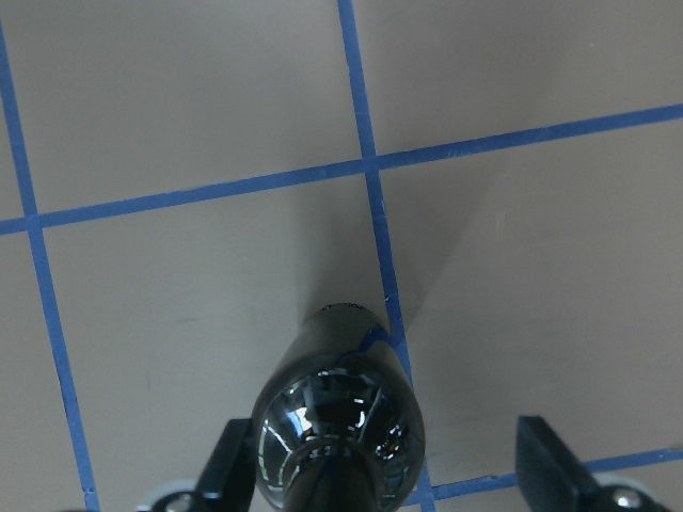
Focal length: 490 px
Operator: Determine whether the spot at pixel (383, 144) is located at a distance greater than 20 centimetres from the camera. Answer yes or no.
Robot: Yes.
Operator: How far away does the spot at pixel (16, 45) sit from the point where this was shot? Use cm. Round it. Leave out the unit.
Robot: 34
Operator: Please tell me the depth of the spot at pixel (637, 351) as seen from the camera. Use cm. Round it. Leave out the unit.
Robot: 35
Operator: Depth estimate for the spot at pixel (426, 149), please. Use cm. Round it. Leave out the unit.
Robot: 34
